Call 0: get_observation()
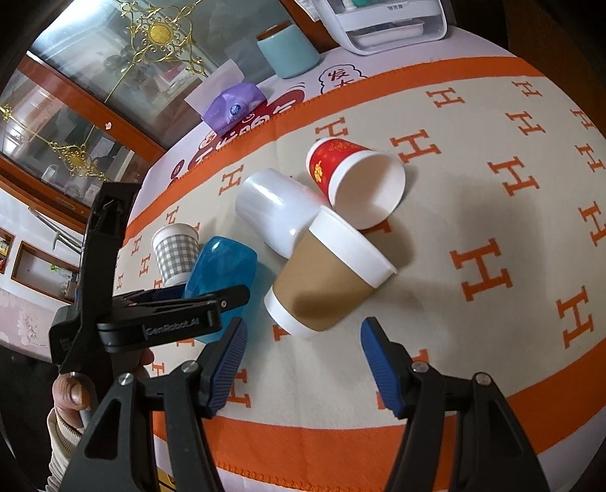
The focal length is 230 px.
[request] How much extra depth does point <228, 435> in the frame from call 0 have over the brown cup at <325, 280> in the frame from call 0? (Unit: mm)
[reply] 48 millimetres.
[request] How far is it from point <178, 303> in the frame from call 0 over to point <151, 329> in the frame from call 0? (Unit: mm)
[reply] 36 millimetres.
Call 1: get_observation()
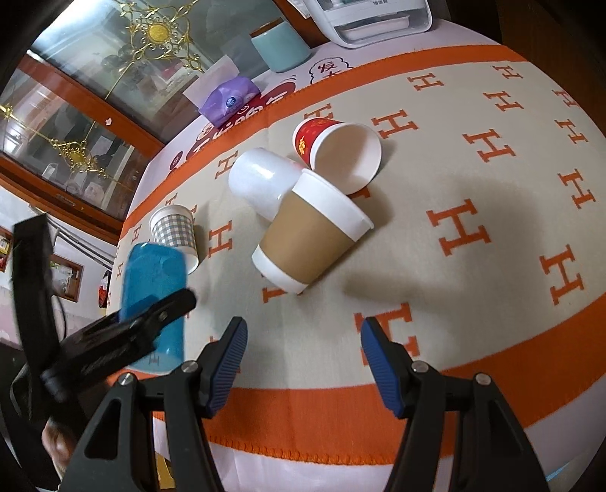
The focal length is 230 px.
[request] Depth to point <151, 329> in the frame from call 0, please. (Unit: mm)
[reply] 107 millimetres.
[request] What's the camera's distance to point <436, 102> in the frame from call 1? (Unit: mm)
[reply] 204 millimetres.
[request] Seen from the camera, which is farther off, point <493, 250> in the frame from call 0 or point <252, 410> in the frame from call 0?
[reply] Point <252, 410> in the frame from call 0.
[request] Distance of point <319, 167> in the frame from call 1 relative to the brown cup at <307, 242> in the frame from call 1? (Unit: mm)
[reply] 70 millimetres.
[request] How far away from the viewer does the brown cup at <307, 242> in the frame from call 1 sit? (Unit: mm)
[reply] 164 millimetres.
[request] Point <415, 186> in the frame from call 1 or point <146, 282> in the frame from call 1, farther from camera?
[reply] Point <415, 186> in the frame from call 1.
